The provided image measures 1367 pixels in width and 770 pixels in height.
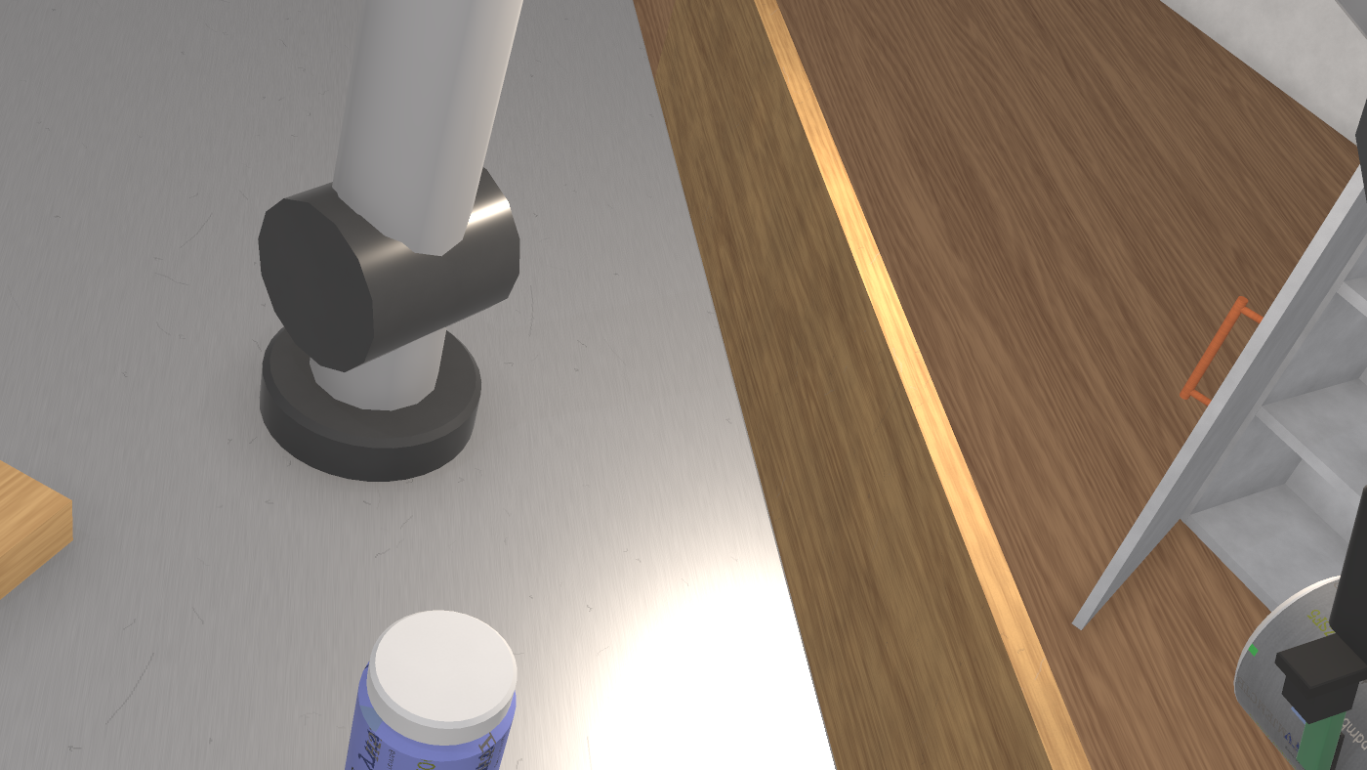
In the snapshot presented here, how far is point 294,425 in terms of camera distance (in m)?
0.846

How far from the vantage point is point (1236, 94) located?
10.348ft

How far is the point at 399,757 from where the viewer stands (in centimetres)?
59.5

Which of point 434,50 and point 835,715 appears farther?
point 835,715

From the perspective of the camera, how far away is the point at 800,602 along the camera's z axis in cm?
99.5

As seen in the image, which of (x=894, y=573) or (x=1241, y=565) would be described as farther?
(x=1241, y=565)

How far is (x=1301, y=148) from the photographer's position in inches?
119.28

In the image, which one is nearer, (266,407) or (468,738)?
(468,738)

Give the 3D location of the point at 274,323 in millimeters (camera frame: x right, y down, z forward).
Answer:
(-259, -39, 948)

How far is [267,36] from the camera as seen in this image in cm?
120.3

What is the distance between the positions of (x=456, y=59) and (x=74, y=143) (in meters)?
0.453

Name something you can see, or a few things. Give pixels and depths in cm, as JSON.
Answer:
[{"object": "jar", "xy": [434, 697], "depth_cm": 59.3}]

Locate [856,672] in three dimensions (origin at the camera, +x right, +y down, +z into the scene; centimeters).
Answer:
(10.4, 17.2, 89.5)

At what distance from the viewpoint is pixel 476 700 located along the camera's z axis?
0.596 meters

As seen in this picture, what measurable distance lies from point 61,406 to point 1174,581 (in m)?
1.480

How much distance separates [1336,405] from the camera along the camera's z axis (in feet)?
6.345

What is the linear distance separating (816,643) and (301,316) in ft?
1.262

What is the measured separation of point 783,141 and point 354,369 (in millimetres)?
405
